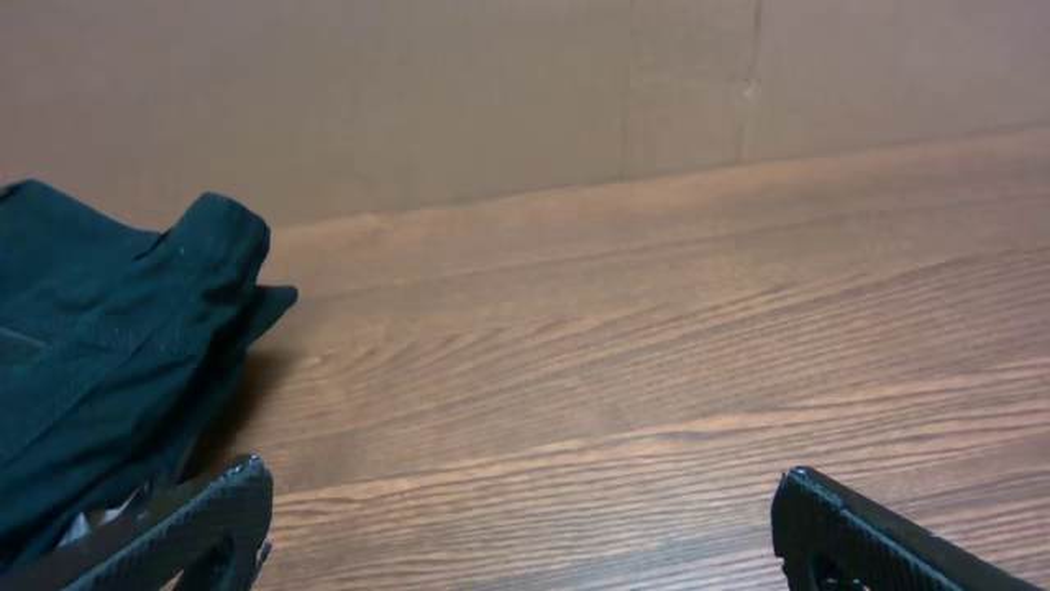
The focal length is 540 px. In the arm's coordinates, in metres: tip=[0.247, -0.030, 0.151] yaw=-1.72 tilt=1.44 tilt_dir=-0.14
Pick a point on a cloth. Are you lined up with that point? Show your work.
Cloth: pixel (136, 309)
Spot straight below the gripper: below the image
Offset right in the image ≈ -0.195 m
Offset up in the image ≈ 0.152 m
Image right, in the arm's axes = (cos(yaw), sin(yaw)) = (cos(-1.72), sin(-1.72)) = (-0.149, -0.989)
Image up, in the arm's axes = (-sin(yaw), cos(yaw)) = (0.989, -0.149)
Move = offset right * image right + offset up * image up = -0.195 * (-0.149, -0.989) + 0.152 * (0.989, -0.149) = (0.179, 0.170) m
New position = tip + move = (0.247, -0.030) + (0.179, 0.170) = (0.426, 0.140) m
Length of the move = sqrt(0.179^2 + 0.170^2) = 0.247 m
Lined up (within 0.02 m)? 0.247 >= 0.02, so no
